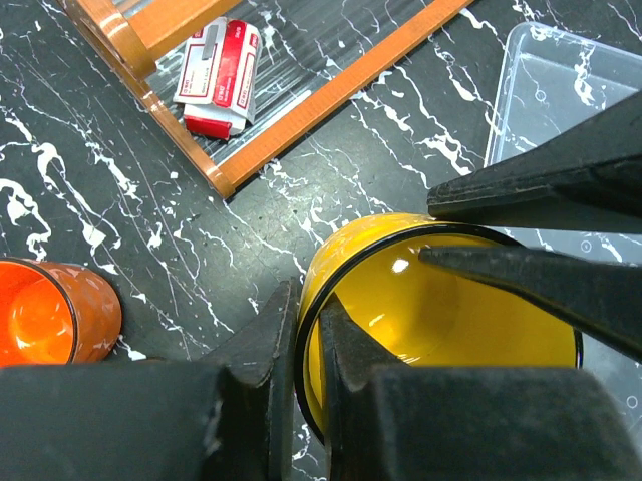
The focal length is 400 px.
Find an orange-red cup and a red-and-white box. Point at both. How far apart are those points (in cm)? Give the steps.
Orange-red cup: pixel (41, 306), depth ~ 29.6 cm
Red-and-white box: pixel (215, 90), depth ~ 29.6 cm
Gap across the image ~ 21.0 cm
Depth gap = 29.6 - 29.6 = 0.0 cm
Straight-line distance = sqrt(gap across the image**2 + depth gap**2) = sqrt(21.0**2 + 0.0**2) = 21.0 cm
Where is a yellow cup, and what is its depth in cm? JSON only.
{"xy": [433, 316], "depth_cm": 17.4}
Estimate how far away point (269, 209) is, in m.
0.333
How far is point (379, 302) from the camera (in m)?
0.176
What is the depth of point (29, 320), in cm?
29.3
